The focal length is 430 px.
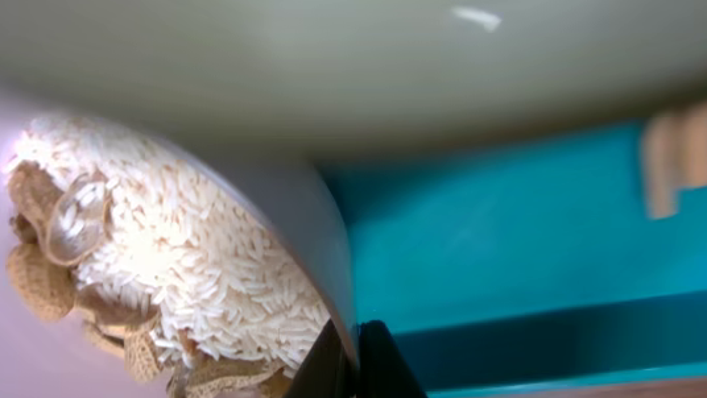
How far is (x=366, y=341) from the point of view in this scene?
81 mm

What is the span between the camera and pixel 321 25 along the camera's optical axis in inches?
3.57

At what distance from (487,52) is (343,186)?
4.9 cm

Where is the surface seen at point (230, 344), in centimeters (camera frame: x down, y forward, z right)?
(3.6, 10.6, -3.0)

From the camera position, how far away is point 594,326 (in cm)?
11.8

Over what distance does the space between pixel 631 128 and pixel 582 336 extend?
58mm

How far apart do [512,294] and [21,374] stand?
0.131m

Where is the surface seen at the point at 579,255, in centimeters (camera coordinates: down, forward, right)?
(1.5, 11.3, 6.0)

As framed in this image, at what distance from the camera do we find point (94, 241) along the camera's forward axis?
0.351 ft

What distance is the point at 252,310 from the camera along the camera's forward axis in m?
0.100

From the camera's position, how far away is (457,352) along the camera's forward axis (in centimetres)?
12.9

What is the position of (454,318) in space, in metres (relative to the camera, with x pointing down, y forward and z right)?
(0.036, 0.131, 0.031)

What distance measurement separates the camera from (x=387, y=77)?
95 millimetres

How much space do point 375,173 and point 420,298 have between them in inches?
1.70

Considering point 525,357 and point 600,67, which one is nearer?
point 600,67

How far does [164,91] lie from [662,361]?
0.141m

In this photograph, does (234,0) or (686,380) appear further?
(686,380)

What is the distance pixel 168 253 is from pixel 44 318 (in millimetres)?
44

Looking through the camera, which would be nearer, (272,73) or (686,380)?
(272,73)

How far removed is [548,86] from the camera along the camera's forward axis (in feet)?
0.310

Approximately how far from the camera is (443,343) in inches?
5.19
